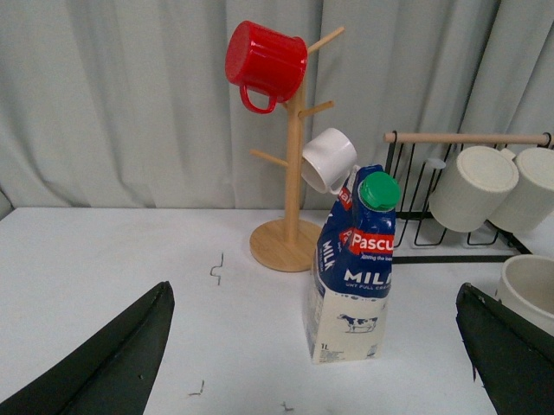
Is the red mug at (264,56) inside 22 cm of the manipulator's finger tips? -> no
